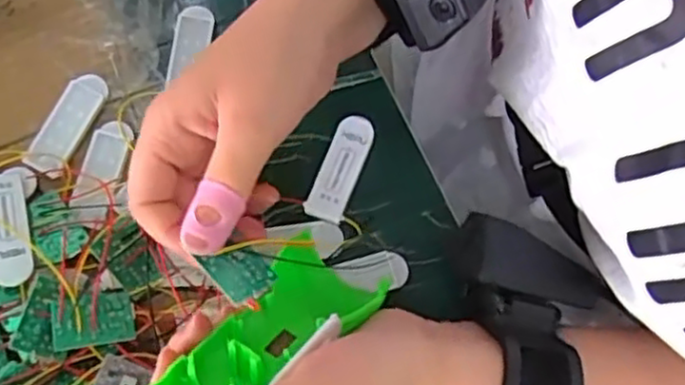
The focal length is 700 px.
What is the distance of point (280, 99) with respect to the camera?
28.0 centimetres

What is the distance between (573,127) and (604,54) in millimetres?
35

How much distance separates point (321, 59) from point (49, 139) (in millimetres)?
169

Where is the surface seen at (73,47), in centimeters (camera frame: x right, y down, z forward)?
(-14.8, -8.0, 38.3)

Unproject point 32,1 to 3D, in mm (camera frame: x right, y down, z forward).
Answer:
(-174, -107, 388)

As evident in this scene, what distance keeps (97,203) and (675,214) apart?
10.55 inches

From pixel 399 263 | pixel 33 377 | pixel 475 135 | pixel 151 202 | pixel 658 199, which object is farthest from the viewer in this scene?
pixel 475 135

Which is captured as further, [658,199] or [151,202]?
[151,202]

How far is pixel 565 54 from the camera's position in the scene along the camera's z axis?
10.91 inches

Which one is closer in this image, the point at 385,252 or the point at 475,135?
the point at 385,252

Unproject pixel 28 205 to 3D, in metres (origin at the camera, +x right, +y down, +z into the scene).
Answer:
(-0.162, 0.007, 0.362)

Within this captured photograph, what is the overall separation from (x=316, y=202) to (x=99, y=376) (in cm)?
13.5

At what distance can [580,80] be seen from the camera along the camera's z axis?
0.272 m

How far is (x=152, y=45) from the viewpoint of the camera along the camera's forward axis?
0.391m

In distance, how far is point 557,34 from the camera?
27.9 centimetres

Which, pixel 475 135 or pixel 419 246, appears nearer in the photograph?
pixel 419 246

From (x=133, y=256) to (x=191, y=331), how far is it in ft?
0.261

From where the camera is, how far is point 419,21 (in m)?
0.289

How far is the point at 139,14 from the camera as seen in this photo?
1.294ft

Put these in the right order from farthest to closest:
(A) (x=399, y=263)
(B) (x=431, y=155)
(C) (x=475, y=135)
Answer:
(B) (x=431, y=155), (C) (x=475, y=135), (A) (x=399, y=263)

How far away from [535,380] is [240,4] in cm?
25.5

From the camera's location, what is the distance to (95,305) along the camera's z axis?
333 millimetres

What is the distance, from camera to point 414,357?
27.9 centimetres
